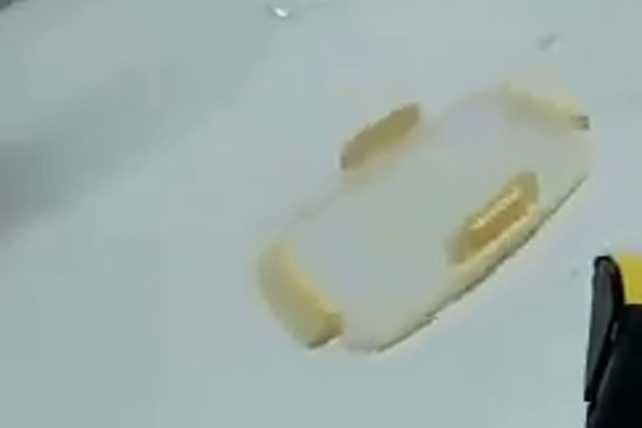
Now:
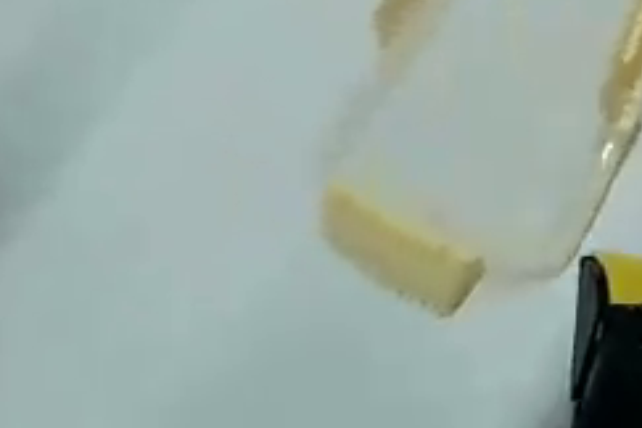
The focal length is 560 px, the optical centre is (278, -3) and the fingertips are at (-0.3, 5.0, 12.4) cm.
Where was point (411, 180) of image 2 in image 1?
[322, 259]
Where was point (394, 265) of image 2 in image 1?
[289, 306]
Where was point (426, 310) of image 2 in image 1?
[299, 342]
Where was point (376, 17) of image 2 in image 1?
[345, 149]
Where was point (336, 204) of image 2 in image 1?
[272, 254]
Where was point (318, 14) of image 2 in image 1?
[315, 135]
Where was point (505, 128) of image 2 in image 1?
[394, 247]
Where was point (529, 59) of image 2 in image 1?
[431, 209]
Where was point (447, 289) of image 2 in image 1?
[315, 331]
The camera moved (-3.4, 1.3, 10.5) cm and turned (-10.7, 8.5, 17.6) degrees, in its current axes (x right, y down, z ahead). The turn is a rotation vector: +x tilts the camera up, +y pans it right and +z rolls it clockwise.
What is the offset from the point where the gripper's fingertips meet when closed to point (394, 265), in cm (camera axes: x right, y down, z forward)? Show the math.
Same point in image 1: (289, 306)
Lens distortion: noticeable, but triangulation still works here
Corrected for the turn = (289, 306) rotated by (10.7, -8.5, -17.6) degrees = (280, 178)
Shift in x = 280 - 394 = -114 px
Pixels from centre = 280 - 278 = 2 px
Depth = (focal length * move right - pixels from centre * move ahead) / shift = (560 * (-3.4) - 2 * 10.5) / (-114) = (-1904 - 21) / (-114) = -1925 / (-114) = 16.9 cm
Right of the camera ~ 3.9 cm
Down from the camera ~ 9.0 cm
Offset = (right, down, depth) - fingertips = (3.9, 9.0, 16.9) - (-0.3, 5.0, 12.4) = (4.2, 4.0, 4.5) cm
Would the fingertips close on that exact spot? no
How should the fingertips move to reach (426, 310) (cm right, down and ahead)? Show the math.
Same point in image 1: (299, 342)
Lens distortion: noticeable, but triangulation still works here
Corrected for the turn = (299, 342) rotated by (10.7, -8.5, -17.6) degrees = (298, 203)
Shift in x = 298 - 426 = -128 px
Pixels from centre = 298 - 278 = 20 px
Depth = (focal length * move right - pixels from centre * move ahead) / shift = (560 * (-3.4) - 20 * 10.5) / (-128) = (-1904 - 210) / (-128) = -2114 / (-128) = 16.5 cm
Right of the camera ~ 5.1 cm
Down from the camera ~ 10.7 cm
Offset = (right, down, depth) - fingertips = (5.1, 10.7, 16.5) - (-0.3, 5.0, 12.4) = (5.4, 5.7, 4.1) cm
Would the fingertips close on that exact spot? no
